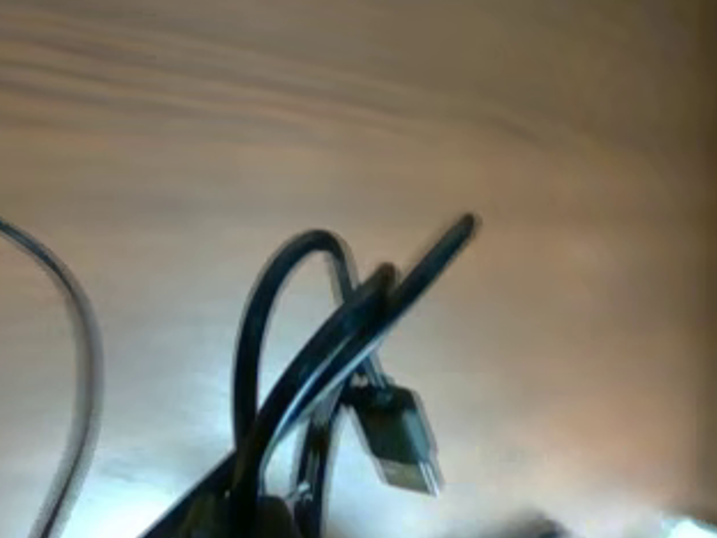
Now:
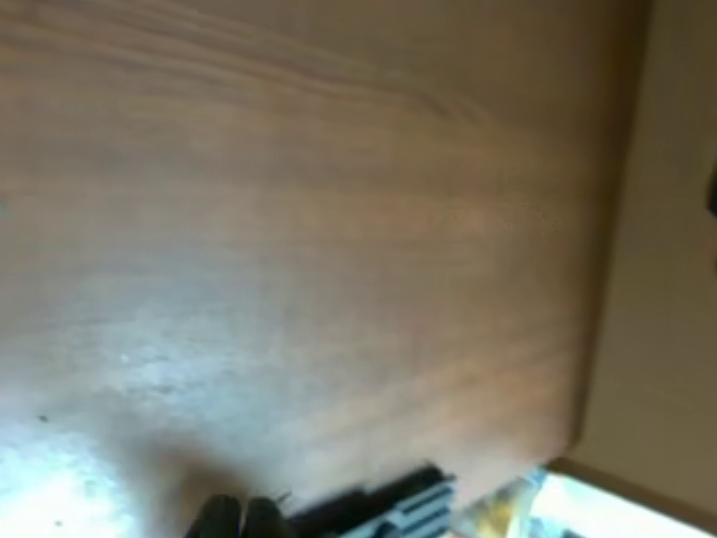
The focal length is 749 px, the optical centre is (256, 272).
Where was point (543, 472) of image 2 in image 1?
[673, 516]
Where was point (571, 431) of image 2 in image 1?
[703, 481]
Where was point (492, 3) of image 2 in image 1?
[583, 26]
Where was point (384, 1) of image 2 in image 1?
[462, 32]
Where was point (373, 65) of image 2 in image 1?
[453, 98]
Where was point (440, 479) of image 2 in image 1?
[552, 536]
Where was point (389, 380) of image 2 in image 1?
[489, 429]
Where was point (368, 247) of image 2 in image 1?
[458, 288]
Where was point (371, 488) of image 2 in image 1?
out of view
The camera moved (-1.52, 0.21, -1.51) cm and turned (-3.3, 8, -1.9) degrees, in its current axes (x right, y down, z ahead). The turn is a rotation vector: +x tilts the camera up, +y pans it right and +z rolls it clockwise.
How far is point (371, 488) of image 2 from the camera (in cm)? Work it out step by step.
In image 1: out of view, so can't triangulate
Depth by eye ≈ 62.6 cm
